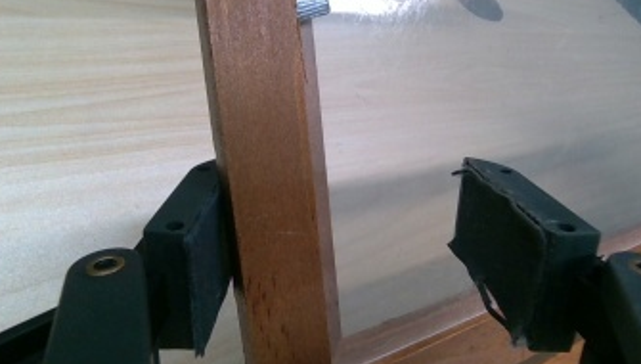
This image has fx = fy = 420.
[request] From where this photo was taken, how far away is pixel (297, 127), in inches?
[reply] I'd estimate 3.0in.
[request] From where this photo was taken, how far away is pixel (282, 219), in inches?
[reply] I'd estimate 3.0in.
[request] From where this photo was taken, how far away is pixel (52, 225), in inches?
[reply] I'd estimate 5.7in.
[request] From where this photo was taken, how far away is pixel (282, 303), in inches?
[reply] I'd estimate 3.2in.
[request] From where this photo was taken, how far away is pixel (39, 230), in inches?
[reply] I'd estimate 5.6in.
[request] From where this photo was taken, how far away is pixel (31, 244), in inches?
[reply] I'd estimate 5.5in.
